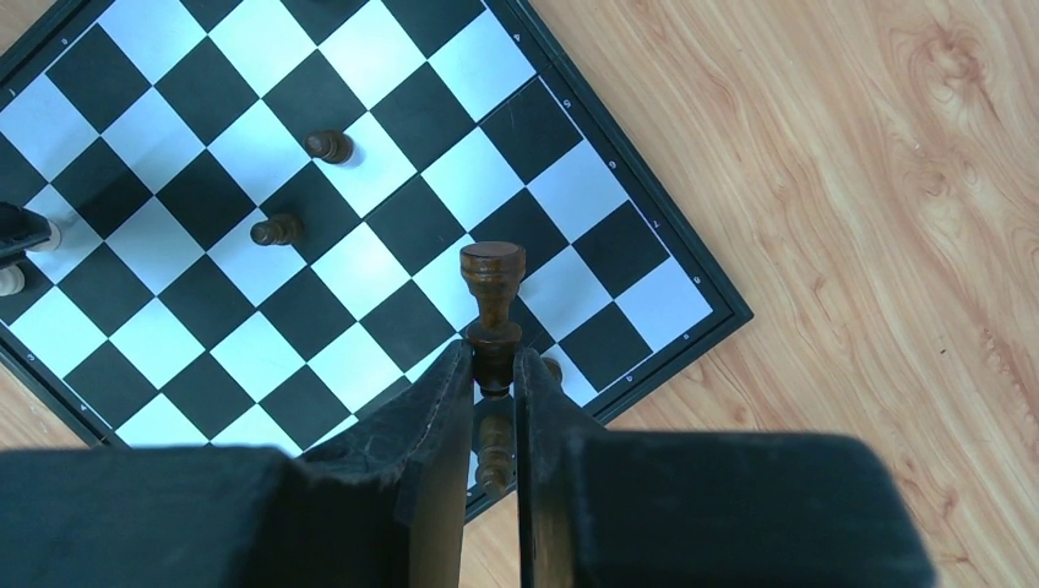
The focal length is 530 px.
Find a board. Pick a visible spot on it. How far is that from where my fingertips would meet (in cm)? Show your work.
Where the fingertips would meet: at (493, 354), depth ≈ 14.9 cm
Board: at (192, 337), depth ≈ 26.5 cm
Forward = object depth - fingertip depth = 26.5 - 14.9 = 11.6 cm
Right of the fingertips ≈ -15.7 cm
Down from the fingertips ≈ 0.6 cm
Total distance = √(forward² + right² + down²) = √(11.6² + (-15.7)² + 0.6²) = 19.5 cm
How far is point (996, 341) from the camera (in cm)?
28.8
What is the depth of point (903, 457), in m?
0.30
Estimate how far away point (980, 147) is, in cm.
26.7
